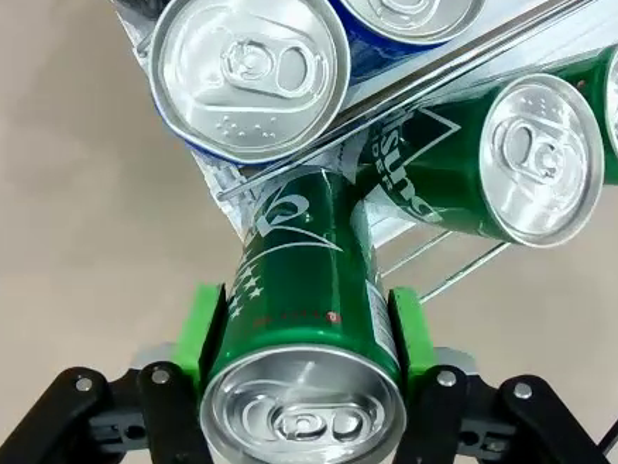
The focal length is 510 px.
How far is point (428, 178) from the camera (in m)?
0.17
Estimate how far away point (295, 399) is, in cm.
10.2
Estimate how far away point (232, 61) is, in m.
0.12
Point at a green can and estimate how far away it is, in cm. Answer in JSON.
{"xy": [301, 303], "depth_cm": 11.1}
